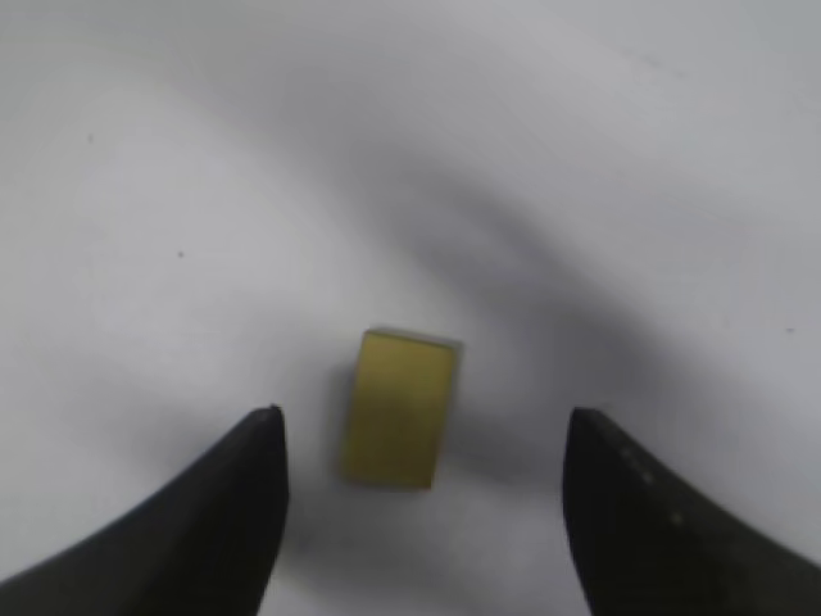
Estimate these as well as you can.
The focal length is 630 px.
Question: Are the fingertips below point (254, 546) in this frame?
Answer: No.

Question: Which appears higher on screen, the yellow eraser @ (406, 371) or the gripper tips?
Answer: In the photo, the yellow eraser @ (406, 371) appears higher than the gripper tips.

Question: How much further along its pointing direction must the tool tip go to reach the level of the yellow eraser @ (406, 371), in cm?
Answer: 2.4cm more.

